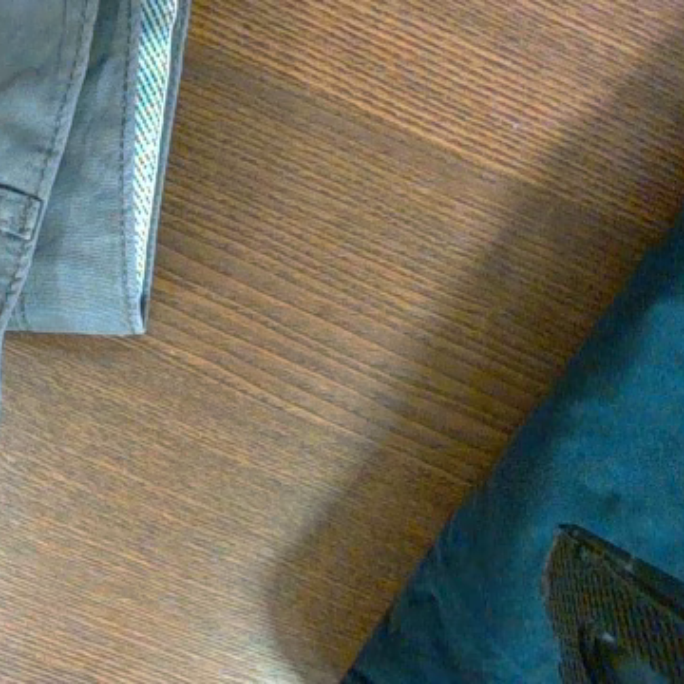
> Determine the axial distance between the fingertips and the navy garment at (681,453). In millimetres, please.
about 79mm
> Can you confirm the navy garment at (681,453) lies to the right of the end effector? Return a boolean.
true
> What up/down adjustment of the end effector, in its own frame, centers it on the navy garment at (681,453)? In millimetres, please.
down: 38mm
